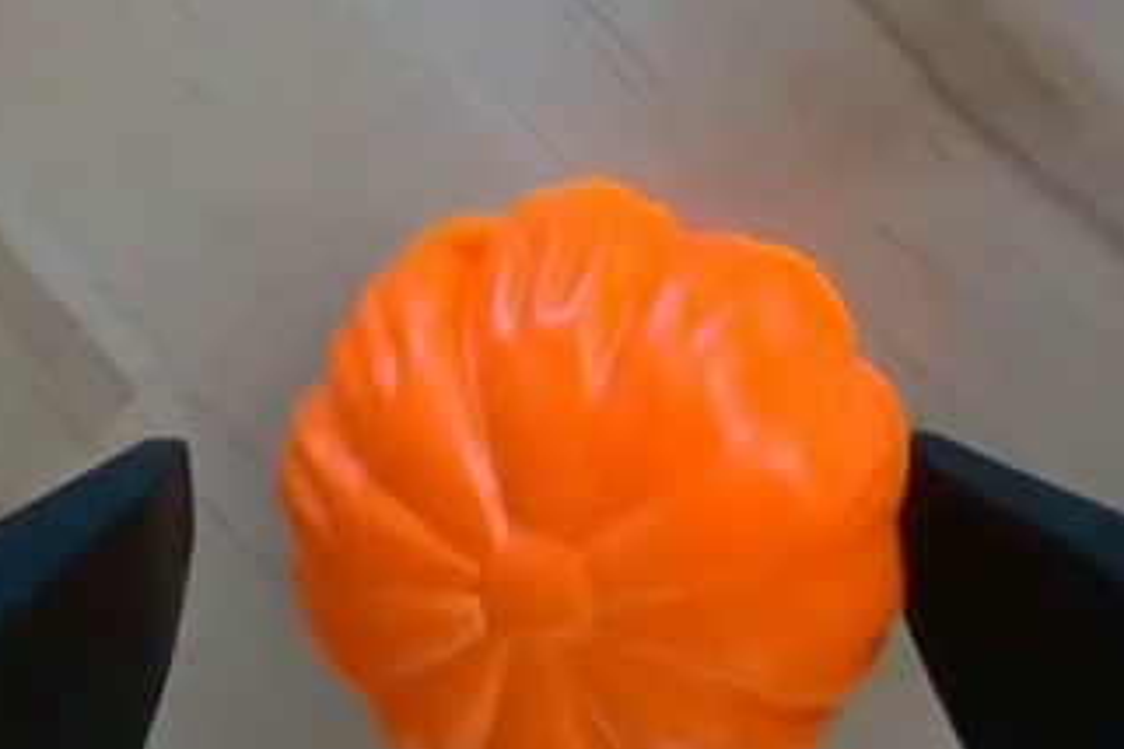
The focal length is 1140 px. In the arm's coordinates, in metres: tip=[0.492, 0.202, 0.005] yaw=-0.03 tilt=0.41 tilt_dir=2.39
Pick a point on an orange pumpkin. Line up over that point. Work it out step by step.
Orange pumpkin: pixel (590, 537)
Spot straight below the gripper: (543, 483)
Offset right in the image ~ 0.009 m
Offset up in the image ~ 0.002 m
Image right, in the arm's axes = (cos(yaw), sin(yaw)) = (cos(-0.03), sin(-0.03)) = (1.000, -0.030)
Image up, in the arm's axes = (-sin(yaw), cos(yaw)) = (0.030, 1.000)
Move = offset right * image right + offset up * image up = 0.009 * (1.000, -0.030) + 0.002 * (0.030, 1.000) = (0.009, 0.002) m
Target = tip + move = (0.492, 0.202) + (0.009, 0.002) = (0.501, 0.204) m
Distance to move = sqrt(0.009**2 + 0.002**2) = 0.009 m
Lined up already (within 0.02 m)? 0.009 < 0.02, so yes
